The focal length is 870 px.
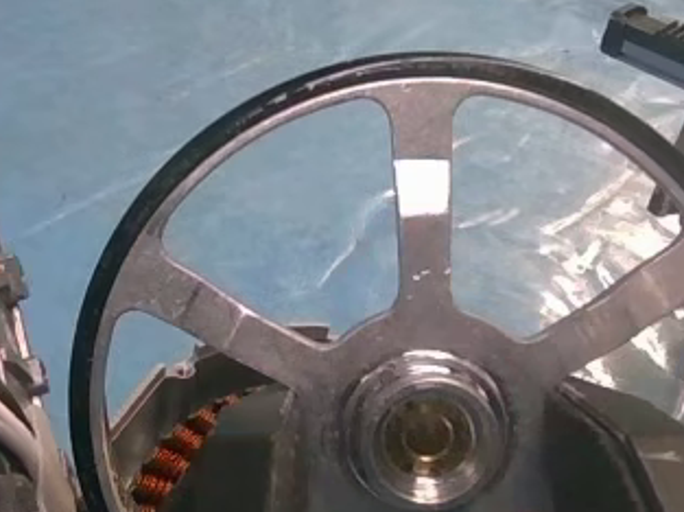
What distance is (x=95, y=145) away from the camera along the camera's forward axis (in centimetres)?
30.0

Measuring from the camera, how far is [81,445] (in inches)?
4.14

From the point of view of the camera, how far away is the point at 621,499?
7.1 centimetres

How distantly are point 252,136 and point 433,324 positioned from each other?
0.030 m

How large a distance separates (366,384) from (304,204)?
0.641ft

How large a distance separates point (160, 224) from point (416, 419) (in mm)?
37

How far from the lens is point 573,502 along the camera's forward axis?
83mm

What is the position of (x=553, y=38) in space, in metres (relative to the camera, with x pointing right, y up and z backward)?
(0.112, 0.115, -0.469)

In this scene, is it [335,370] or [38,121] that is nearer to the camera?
[335,370]

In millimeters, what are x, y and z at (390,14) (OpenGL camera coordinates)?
(25, 125, -460)

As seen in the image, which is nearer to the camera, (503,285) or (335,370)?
(335,370)

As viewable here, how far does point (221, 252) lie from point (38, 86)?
125mm

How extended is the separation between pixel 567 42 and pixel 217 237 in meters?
0.275

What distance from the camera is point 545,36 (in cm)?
46.9

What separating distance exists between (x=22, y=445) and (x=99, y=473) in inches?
0.50

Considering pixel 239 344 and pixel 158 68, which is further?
pixel 158 68

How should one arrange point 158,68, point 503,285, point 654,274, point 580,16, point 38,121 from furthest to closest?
1. point 580,16
2. point 158,68
3. point 38,121
4. point 503,285
5. point 654,274

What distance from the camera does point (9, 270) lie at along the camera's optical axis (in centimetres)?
13.8

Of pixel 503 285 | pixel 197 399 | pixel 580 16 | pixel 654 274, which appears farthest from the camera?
pixel 580 16

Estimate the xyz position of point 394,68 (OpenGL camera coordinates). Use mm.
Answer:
(6, 20, -97)

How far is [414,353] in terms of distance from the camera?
97mm

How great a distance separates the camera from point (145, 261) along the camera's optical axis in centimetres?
9.9

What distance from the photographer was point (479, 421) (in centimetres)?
9.7
